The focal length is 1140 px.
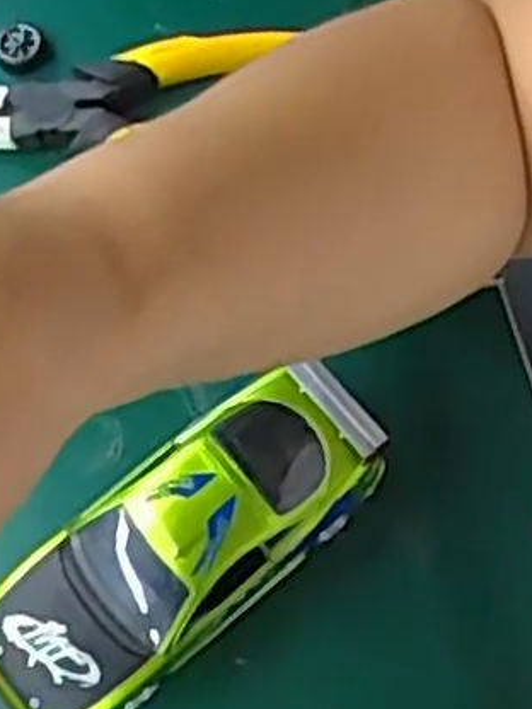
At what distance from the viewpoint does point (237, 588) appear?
1.133 feet

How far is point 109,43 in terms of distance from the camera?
1.414ft

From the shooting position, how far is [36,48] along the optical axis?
1.411 feet

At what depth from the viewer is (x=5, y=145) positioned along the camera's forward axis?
0.414 m

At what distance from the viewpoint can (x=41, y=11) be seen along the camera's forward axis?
44.1cm

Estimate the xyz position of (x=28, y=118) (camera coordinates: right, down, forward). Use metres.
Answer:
(-0.086, -0.086, 0.412)

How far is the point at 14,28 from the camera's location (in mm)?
432

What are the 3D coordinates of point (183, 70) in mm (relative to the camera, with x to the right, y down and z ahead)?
(-31, -106, 420)

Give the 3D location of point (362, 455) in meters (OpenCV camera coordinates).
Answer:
(0.029, 0.030, 0.349)

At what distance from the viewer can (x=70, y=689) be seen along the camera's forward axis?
33.9cm

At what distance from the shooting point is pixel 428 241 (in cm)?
28.9

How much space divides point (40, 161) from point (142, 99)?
44 mm

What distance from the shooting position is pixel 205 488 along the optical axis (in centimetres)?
34.0
